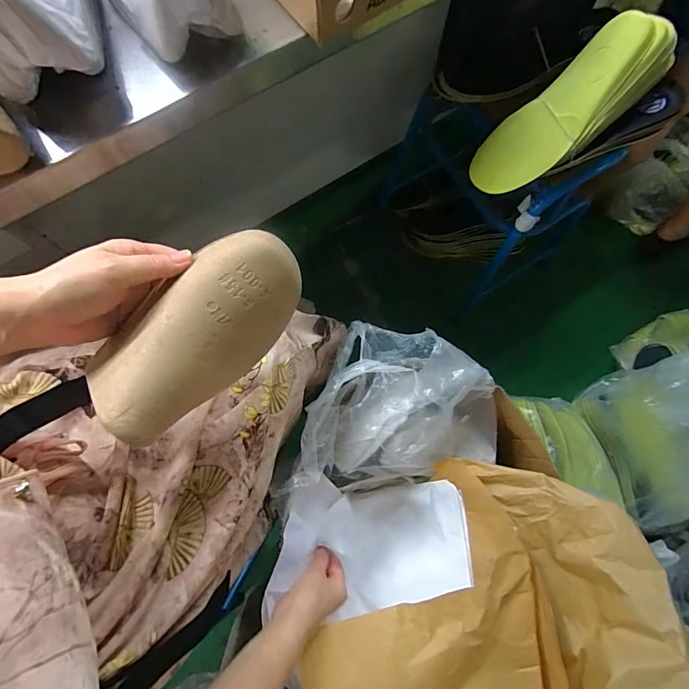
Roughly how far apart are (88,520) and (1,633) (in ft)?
0.573

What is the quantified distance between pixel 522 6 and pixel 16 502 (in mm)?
1502

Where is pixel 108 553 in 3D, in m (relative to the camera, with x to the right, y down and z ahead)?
(-0.207, 0.183, 0.360)

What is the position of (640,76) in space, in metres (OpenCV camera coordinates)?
(0.423, -0.383, 0.562)

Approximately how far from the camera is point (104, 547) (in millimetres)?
360

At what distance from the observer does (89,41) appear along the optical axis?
35.3 centimetres

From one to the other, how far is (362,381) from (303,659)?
342 millimetres

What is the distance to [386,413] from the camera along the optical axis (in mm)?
605

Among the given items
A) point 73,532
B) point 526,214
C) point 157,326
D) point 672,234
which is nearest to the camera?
point 157,326

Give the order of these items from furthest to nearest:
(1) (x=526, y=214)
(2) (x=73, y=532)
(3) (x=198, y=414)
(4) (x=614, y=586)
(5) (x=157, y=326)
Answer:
(1) (x=526, y=214) > (4) (x=614, y=586) > (3) (x=198, y=414) > (2) (x=73, y=532) > (5) (x=157, y=326)

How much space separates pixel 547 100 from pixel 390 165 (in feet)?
1.709

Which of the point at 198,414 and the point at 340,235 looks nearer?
the point at 198,414

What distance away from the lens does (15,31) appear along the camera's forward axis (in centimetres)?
30.7

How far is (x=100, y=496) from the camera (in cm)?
38.3

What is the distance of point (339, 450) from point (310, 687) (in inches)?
11.01

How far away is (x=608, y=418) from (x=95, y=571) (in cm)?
87.2

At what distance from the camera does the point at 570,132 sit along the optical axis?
574 mm

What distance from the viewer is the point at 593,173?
2.114ft

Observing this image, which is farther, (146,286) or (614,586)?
(614,586)

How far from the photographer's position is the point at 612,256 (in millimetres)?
1156

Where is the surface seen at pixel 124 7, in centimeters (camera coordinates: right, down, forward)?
(-20.9, -31.9, 37.9)

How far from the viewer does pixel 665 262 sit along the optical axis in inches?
42.82
